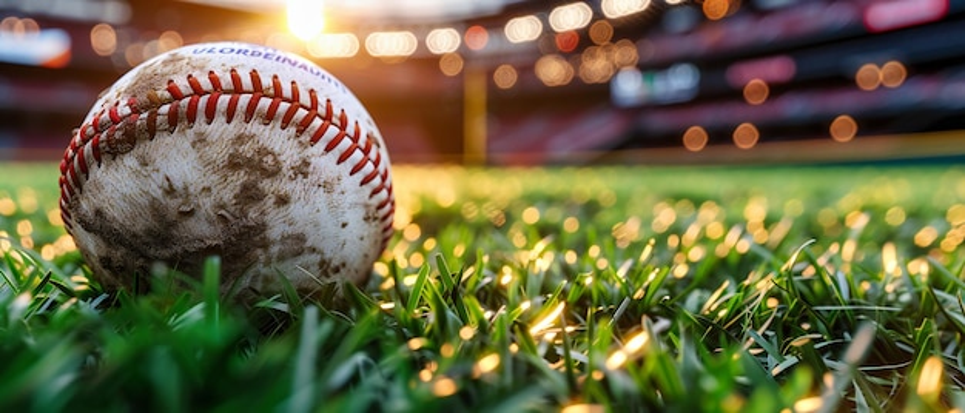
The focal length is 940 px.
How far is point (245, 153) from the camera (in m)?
0.209
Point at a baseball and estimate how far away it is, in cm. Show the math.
Pixel: (230, 173)
Opposite edges: (60, 167), (390, 182)
Size in pixels = √((390 - 60)² + (182 - 167)²) = 330 px
Real size ≈ 7.4 cm
Distance from the camera = focal length · real size / size in pixels = 940 · 7.4 / 330 = 21.1 cm
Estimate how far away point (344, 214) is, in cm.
22.1
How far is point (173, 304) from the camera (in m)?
0.182
